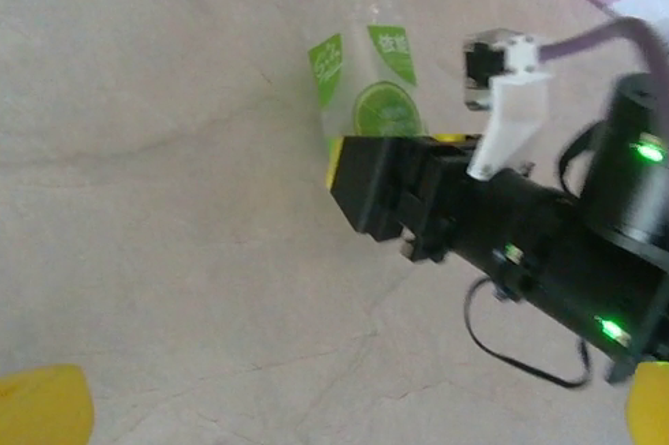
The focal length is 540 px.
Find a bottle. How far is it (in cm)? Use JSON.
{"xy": [357, 34], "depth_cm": 33.5}
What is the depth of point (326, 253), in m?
0.382
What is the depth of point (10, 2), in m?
0.284
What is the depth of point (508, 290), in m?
0.271
